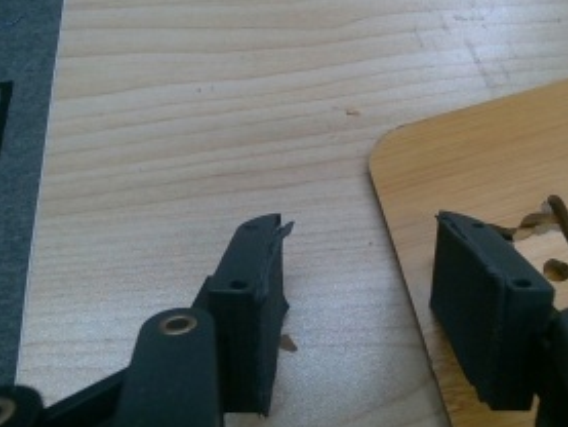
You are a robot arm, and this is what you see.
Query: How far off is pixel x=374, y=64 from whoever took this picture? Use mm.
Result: Somewhere near 159 millimetres.
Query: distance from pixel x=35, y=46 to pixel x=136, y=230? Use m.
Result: My estimate is 1.184 metres.
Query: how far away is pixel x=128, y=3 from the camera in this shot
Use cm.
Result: I'd say 17.2 centimetres.
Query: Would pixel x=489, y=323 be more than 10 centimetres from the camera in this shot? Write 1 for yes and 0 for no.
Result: 0
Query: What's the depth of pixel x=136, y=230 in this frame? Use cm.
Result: Estimated at 12.6 centimetres.
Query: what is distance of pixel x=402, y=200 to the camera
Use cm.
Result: 10.9 centimetres from the camera.
